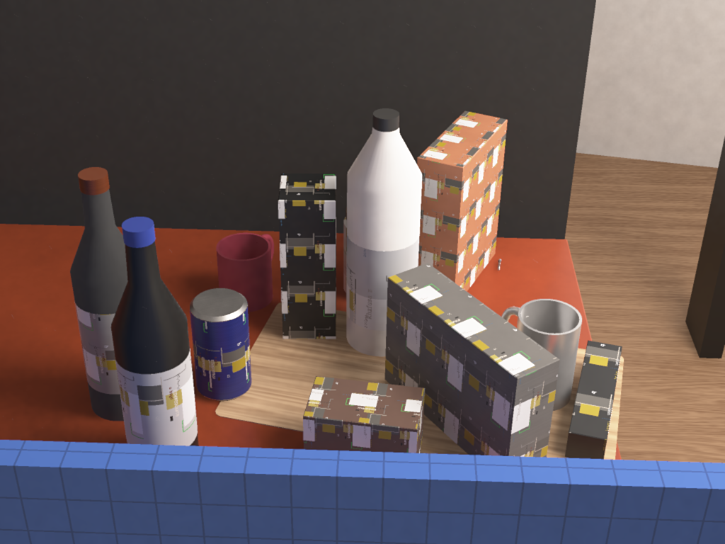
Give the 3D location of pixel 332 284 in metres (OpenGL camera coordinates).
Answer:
(-0.037, -0.015, -1.330)

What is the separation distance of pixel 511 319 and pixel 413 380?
23.1cm

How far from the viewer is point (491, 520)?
578mm

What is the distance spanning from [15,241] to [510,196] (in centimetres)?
74.5

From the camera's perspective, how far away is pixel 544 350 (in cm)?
111.1

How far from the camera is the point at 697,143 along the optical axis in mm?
3738

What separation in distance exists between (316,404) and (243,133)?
59.0 cm

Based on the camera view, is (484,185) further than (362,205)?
Yes

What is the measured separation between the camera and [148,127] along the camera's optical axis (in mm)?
1605

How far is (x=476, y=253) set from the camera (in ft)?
4.822

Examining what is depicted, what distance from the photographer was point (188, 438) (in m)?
1.140

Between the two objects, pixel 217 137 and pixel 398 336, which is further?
pixel 217 137

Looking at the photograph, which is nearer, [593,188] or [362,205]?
[362,205]

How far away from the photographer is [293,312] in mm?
1353

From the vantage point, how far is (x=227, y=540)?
59.3 centimetres

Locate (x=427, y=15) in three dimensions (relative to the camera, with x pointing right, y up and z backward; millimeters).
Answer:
(91, 359, -1497)

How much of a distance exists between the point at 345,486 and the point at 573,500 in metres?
0.121
